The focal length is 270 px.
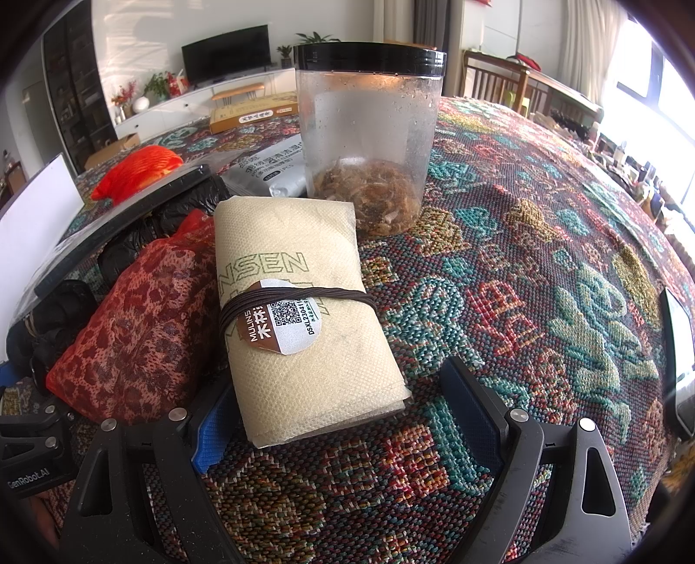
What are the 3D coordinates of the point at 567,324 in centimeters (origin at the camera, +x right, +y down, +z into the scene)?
(14.2, 2.4, 12.5)

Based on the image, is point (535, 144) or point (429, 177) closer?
point (429, 177)

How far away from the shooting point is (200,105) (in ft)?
6.290

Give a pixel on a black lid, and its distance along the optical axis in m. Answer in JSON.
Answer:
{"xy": [370, 59], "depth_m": 0.086}

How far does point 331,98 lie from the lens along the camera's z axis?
0.351 ft

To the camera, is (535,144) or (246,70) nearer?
(535,144)

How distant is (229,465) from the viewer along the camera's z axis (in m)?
0.089

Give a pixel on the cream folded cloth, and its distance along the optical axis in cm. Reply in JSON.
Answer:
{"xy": [296, 304], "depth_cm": 9.3}

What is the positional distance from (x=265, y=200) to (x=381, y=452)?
0.416 ft

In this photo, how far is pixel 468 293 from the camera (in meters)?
0.145

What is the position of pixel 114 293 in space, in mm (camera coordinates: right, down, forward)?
(-110, 3, 94)

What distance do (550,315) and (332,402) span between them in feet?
0.473

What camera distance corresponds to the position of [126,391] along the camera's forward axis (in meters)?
0.076

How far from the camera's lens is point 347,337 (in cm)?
9.4

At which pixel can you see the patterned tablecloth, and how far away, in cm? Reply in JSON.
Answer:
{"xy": [521, 243], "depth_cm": 16.8}

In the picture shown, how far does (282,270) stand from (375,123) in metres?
0.085

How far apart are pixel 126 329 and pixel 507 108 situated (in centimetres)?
86.2

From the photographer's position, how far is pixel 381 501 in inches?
3.19

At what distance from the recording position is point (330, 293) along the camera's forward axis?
0.102 m

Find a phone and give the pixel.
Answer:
(678, 360)

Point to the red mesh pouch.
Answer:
(139, 326)

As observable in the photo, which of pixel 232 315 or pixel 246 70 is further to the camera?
pixel 246 70
